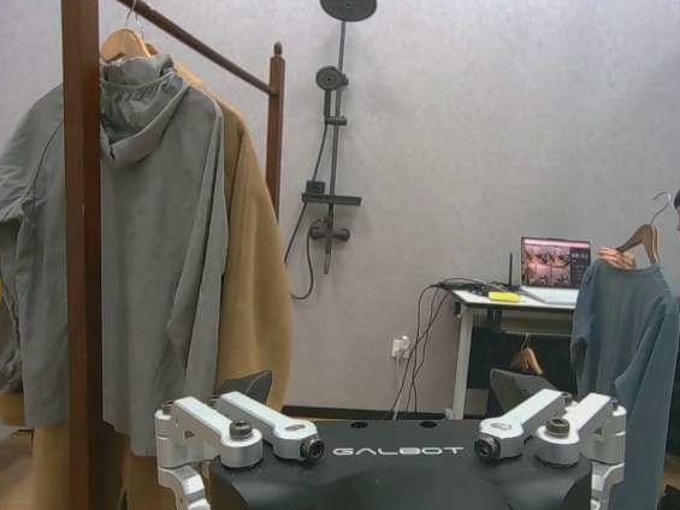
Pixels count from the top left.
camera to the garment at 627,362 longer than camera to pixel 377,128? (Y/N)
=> N
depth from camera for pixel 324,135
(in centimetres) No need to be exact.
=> Looks like 225 centimetres.
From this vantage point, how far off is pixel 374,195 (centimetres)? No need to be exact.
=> Approximately 229 centimetres.
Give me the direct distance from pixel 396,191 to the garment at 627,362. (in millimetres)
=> Straight line: 1352 millimetres.
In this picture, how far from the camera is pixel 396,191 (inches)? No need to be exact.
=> 90 inches or so.
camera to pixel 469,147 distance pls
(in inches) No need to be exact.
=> Its depth is about 89 inches.
